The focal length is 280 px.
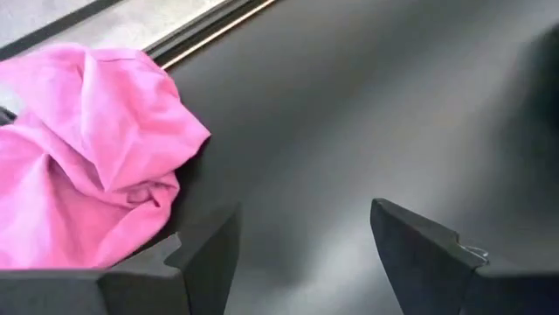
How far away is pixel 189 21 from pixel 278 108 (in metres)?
0.16

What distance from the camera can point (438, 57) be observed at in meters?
0.37

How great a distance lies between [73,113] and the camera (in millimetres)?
239

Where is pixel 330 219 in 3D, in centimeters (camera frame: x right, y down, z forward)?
(5.2, 6.3, 30.4)

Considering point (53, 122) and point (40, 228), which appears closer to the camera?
point (40, 228)

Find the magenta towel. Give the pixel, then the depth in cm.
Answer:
(88, 157), 23.6 cm

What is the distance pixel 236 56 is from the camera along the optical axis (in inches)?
13.88

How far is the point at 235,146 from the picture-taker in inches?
12.63

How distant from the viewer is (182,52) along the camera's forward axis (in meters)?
0.35

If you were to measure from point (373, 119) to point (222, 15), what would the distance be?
9.03 inches

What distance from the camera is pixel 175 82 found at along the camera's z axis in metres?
0.34

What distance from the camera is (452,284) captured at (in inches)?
2.44

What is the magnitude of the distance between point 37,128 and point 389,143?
13.52 inches

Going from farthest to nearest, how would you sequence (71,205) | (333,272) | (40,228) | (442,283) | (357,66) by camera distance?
(357,66) → (333,272) → (71,205) → (40,228) → (442,283)

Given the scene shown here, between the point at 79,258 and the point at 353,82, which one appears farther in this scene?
the point at 353,82

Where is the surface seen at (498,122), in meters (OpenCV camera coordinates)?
(0.267, -0.047, 0.346)

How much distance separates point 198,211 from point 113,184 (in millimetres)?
92

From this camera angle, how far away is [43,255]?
19.5 cm
